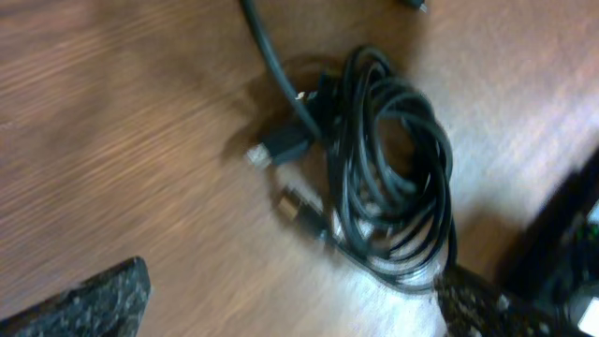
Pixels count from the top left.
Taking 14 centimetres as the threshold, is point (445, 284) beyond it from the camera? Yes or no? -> No.
